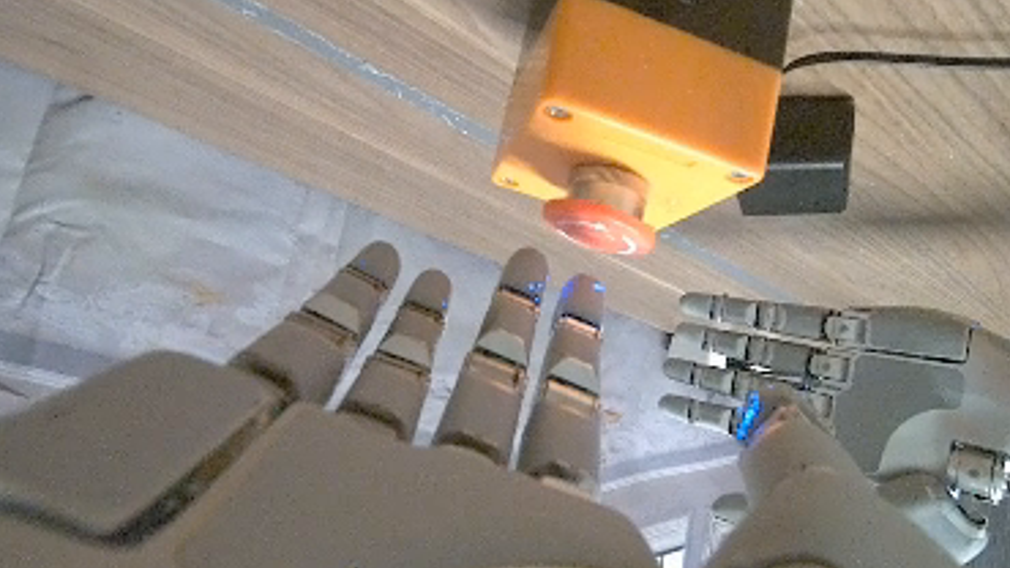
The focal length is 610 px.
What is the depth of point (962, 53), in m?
0.206
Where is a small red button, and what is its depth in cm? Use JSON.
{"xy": [604, 222], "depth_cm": 19.2}
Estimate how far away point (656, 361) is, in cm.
87.9
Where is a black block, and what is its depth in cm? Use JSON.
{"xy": [795, 151], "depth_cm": 25.0}
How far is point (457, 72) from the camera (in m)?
0.302
